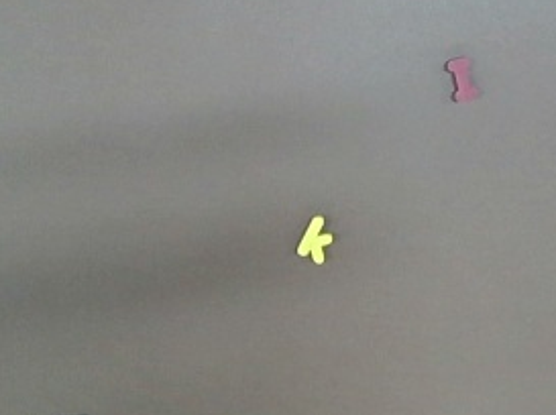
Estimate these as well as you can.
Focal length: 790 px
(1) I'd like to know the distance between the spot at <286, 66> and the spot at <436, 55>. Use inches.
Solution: 4.4 in
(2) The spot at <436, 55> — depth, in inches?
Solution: 22.6 in
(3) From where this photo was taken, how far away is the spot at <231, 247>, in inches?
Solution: 24.4 in
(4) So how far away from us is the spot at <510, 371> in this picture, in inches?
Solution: 24.8 in
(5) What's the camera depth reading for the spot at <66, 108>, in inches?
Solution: 23.8 in
